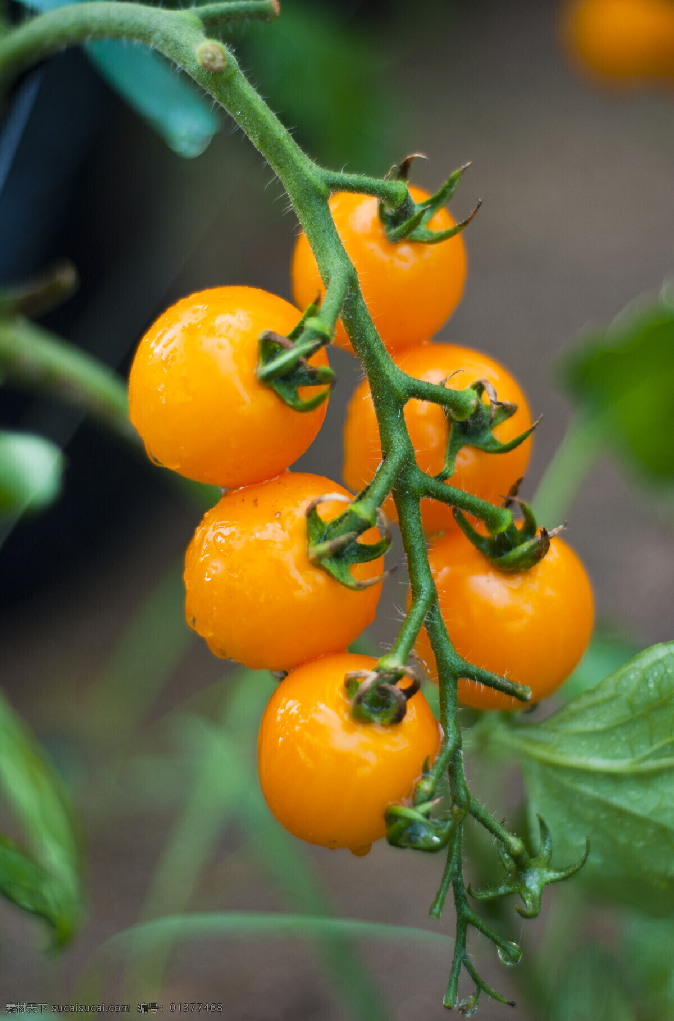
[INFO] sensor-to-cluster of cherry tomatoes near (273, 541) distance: 18.7 cm
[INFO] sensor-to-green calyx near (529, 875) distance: 19.0 cm
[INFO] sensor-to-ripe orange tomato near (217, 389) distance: 18.3 cm
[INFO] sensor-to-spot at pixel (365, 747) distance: 18.4 cm
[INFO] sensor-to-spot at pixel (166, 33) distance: 20.0 cm
